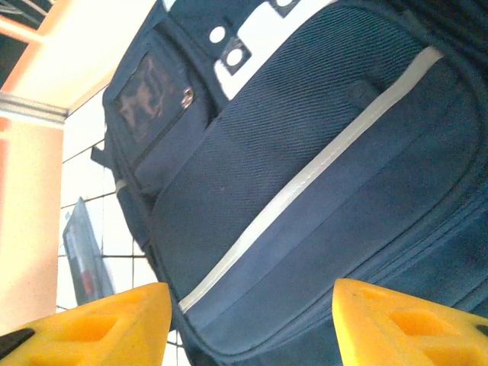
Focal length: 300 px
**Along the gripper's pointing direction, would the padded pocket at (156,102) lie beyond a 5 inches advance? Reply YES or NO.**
YES

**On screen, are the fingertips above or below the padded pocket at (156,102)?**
below

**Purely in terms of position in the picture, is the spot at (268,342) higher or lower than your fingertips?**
lower

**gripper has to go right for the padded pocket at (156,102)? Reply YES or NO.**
NO

